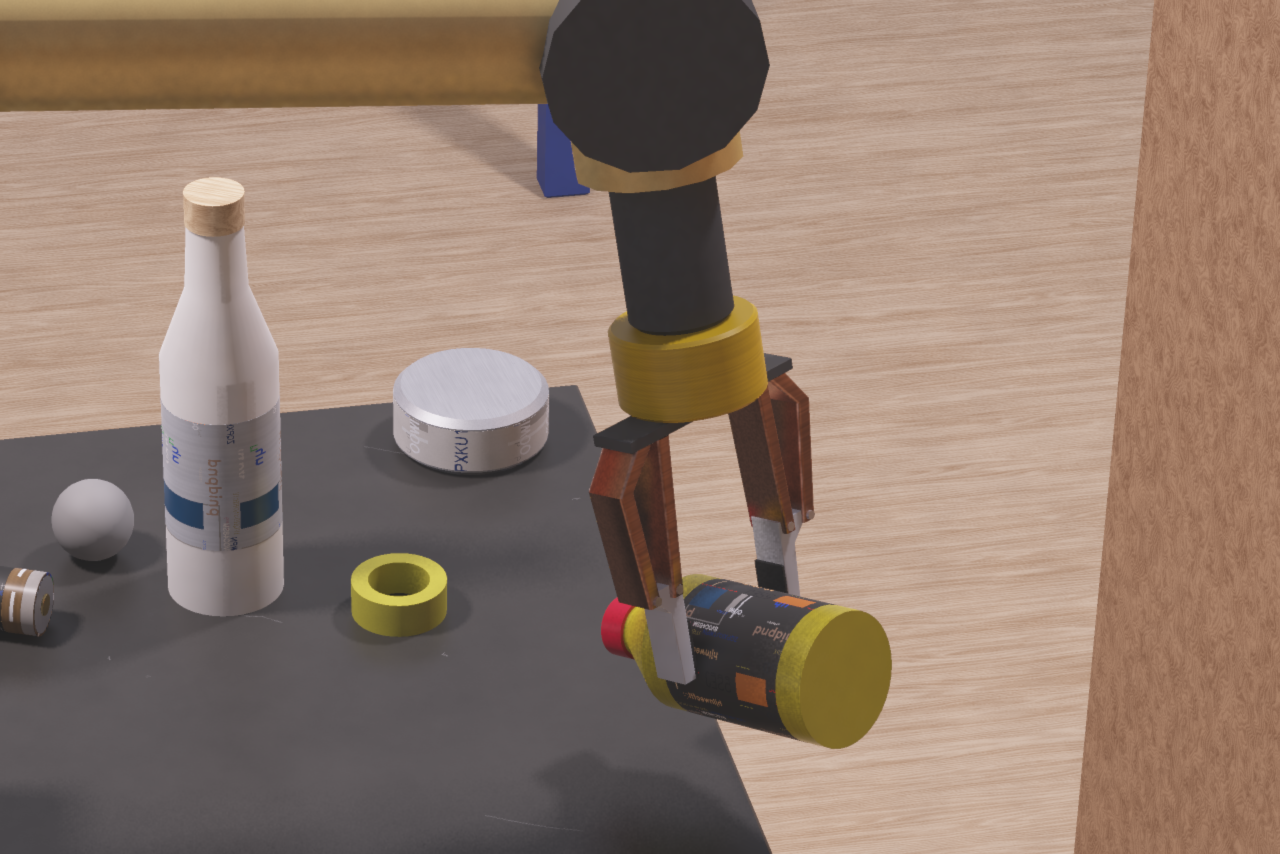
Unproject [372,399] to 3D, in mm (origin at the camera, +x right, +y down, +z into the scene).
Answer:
(-242, -25, 3905)

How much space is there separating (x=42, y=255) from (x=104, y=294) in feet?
0.324

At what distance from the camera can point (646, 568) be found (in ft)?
6.518

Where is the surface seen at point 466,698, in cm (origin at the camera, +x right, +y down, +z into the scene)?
(-8.7, 13.6, 215.8)

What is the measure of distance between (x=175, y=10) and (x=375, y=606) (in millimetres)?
451

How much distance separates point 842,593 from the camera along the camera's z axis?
3.651 meters

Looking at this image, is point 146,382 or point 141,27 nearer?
point 141,27

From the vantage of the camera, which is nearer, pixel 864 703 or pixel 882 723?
pixel 864 703

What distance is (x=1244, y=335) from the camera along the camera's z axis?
2.301m

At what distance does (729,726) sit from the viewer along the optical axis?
3.481 m

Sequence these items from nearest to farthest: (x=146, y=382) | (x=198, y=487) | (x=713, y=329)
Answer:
(x=713, y=329) < (x=198, y=487) < (x=146, y=382)

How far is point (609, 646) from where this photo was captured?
6.872 ft

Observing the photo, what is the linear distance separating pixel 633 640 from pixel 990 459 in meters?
1.802

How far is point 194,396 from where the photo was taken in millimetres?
2150

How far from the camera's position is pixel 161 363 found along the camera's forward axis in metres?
2.160

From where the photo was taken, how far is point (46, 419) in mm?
3862

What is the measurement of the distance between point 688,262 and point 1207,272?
0.483m
